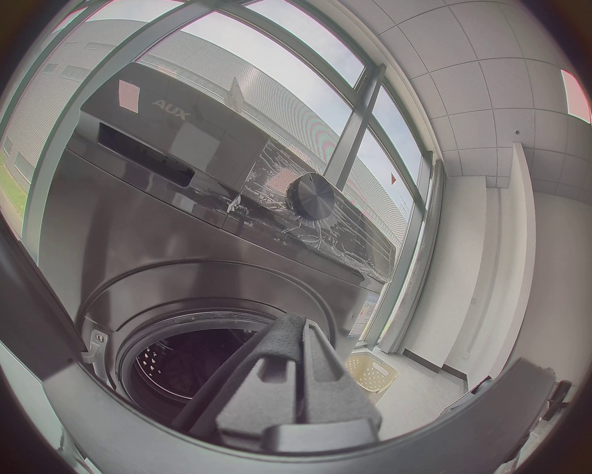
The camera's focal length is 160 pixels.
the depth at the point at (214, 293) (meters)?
0.167
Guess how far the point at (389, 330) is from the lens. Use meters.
1.636
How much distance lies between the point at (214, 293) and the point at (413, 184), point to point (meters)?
2.311
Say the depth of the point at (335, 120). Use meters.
1.043
